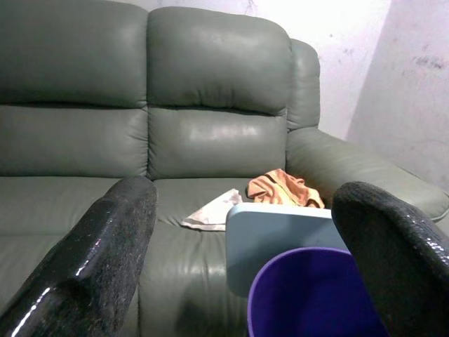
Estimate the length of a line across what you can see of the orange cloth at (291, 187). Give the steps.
True size ≈ 21.1 cm
Opposite edges: (248, 184), (316, 190)
Size in the image = √((316 − 248)² + (190 − 184)²) = 68 px
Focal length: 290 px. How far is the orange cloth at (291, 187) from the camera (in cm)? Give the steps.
Depth = focal length × true size ÷ size in the image = 290 × 21.1 ÷ 68 = 90.0 cm
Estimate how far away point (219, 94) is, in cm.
100.8
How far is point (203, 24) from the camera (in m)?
0.974
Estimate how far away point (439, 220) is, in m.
0.728
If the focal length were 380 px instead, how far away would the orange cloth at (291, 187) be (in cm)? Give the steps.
Depth = focal length × true size ÷ size in the image = 380 × 21.1 ÷ 68 = 117.9 cm
